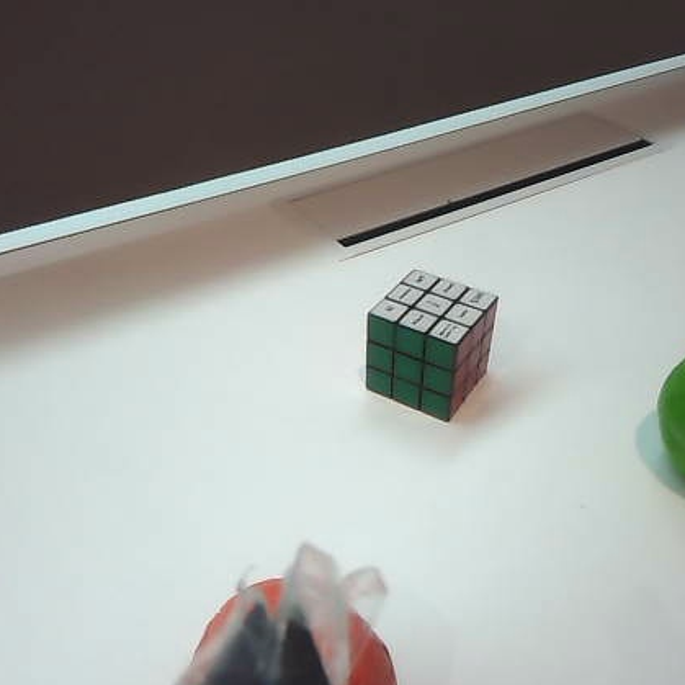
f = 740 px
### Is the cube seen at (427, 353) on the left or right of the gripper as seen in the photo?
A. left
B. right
B

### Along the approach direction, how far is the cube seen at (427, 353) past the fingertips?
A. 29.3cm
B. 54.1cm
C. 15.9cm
A

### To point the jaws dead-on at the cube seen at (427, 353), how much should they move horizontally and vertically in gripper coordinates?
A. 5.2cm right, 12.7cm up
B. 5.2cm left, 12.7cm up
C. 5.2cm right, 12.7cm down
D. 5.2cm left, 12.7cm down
C

